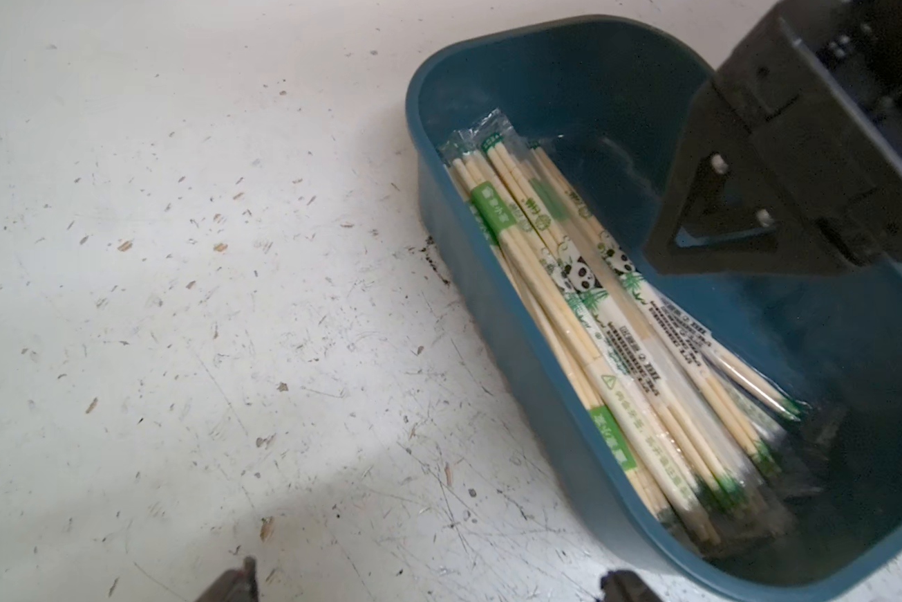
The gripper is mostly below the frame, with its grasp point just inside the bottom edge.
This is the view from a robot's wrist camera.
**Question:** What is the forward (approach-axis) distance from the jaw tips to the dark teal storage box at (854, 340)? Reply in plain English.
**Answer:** The dark teal storage box at (854, 340): 12.6 cm.

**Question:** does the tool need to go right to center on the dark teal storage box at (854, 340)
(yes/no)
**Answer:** yes

